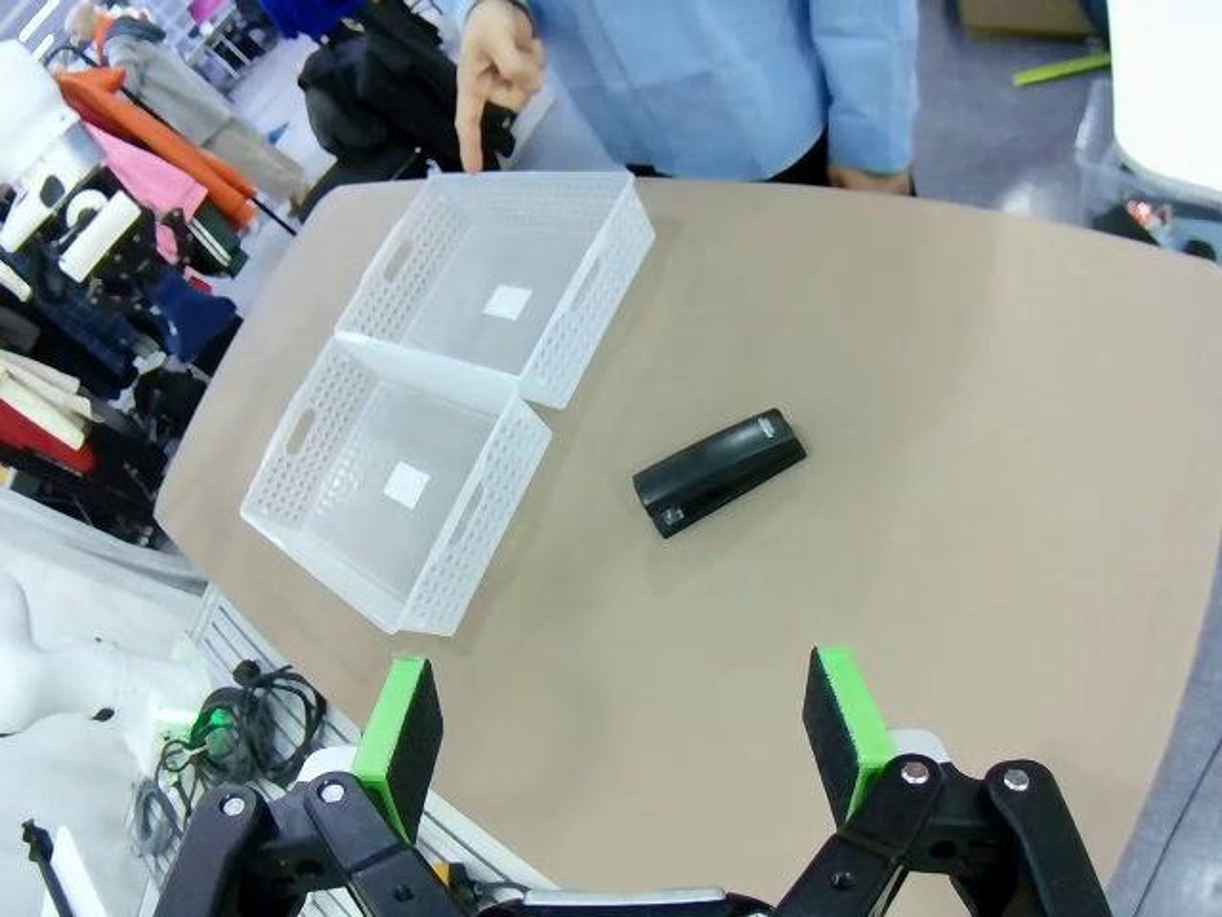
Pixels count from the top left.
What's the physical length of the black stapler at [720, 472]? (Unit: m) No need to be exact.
I make the black stapler at [720, 472] about 0.11m.
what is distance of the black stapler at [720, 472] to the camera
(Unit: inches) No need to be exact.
Around 18in.
